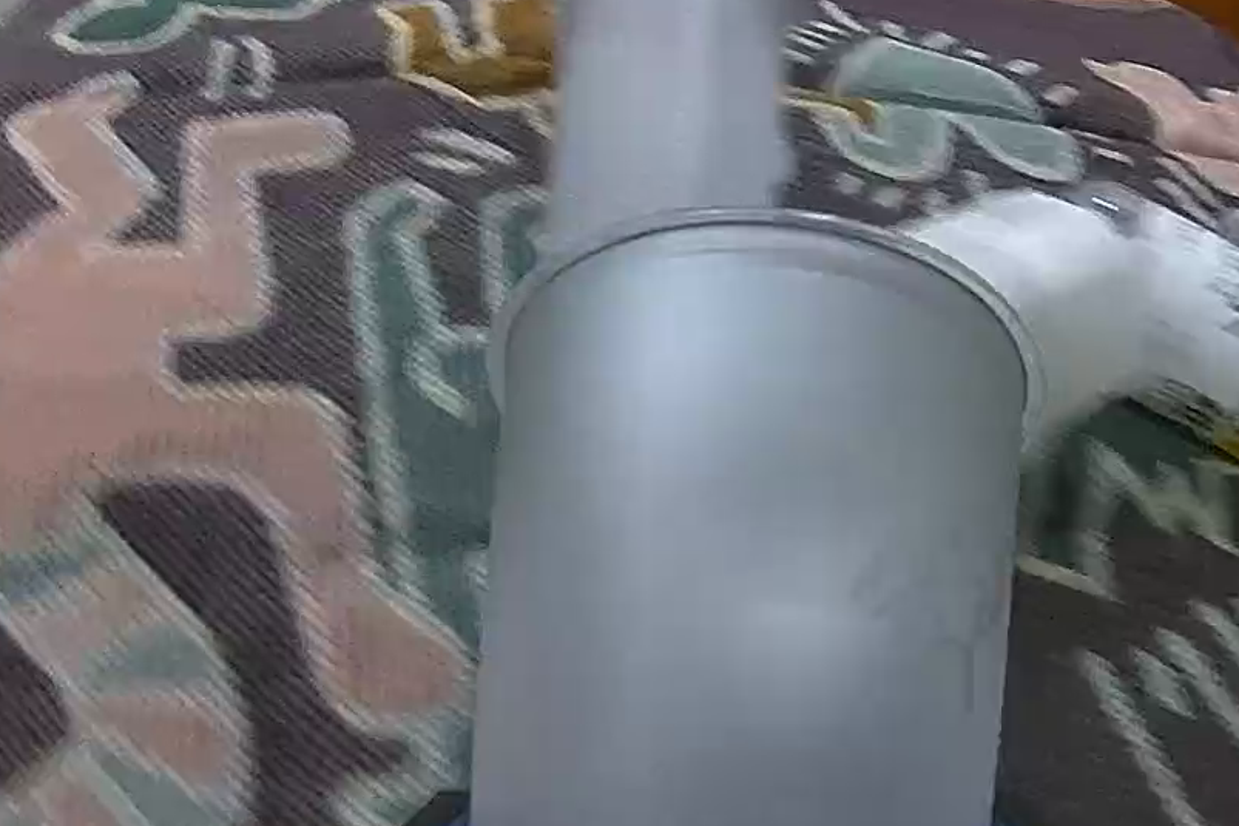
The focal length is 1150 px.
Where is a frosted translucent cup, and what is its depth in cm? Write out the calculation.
Location: (735, 656)
Opposite edges: (478, 677), (1001, 704)
Size in pixels = √((1001 − 478)² + (704 − 677)²) = 524 px
True size ≈ 5.9 cm
Distance from the camera = focal length × true size / size in pixels = 1150 × 5.9 / 524 = 12.9 cm
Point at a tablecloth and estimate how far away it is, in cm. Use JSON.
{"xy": [102, 379], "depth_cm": 26.6}
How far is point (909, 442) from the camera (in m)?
0.126
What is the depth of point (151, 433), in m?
0.261
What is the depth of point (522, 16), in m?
0.397
